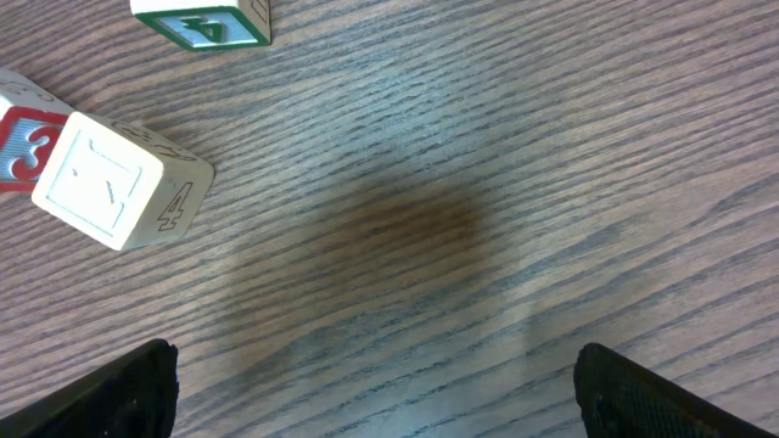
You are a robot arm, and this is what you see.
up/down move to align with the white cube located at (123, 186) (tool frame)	33 millimeters up
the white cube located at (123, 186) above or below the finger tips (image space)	Above
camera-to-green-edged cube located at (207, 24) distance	117 millimeters
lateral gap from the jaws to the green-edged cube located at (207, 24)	53 millimeters to the left
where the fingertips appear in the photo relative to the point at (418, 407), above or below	Above
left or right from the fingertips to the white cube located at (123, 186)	Left
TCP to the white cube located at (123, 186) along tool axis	31 millimeters
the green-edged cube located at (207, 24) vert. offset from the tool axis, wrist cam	75 millimeters up
